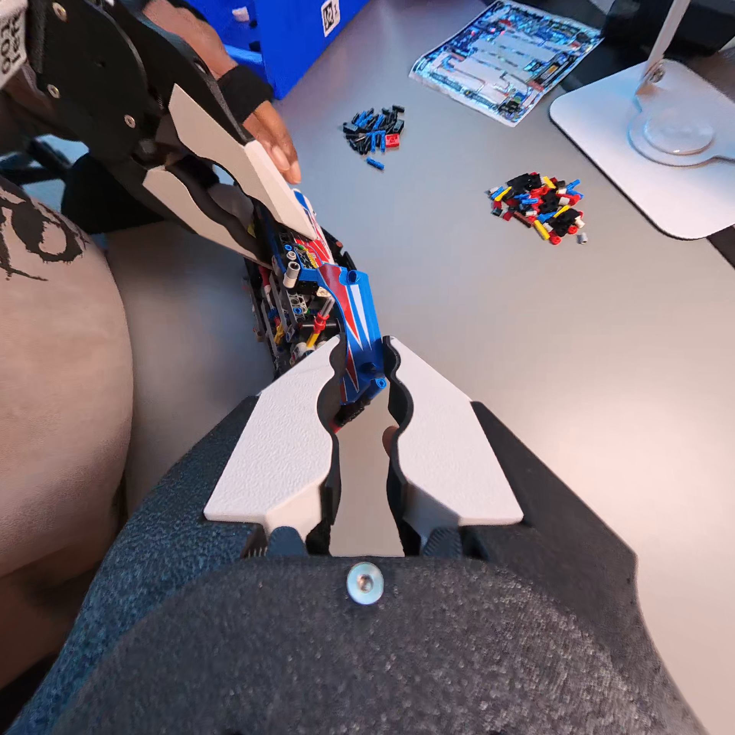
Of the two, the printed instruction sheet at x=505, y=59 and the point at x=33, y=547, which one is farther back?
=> Comparing how far the printed instruction sheet at x=505, y=59 and the point at x=33, y=547 are from the camera, the farther is the printed instruction sheet at x=505, y=59.
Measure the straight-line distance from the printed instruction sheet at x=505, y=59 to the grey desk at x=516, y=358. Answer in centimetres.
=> A straight line from the printed instruction sheet at x=505, y=59 to the grey desk at x=516, y=358 would be 40.3 cm long.
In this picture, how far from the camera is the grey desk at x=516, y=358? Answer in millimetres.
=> The distance between the lens and the grey desk at x=516, y=358 is 274 mm.
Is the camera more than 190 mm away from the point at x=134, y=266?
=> yes
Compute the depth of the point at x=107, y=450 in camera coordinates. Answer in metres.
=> In camera coordinates, the point at x=107, y=450 has a depth of 0.254 m.
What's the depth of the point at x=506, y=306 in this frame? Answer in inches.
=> Seen from the camera, the point at x=506, y=306 lies at a depth of 11.4 in.
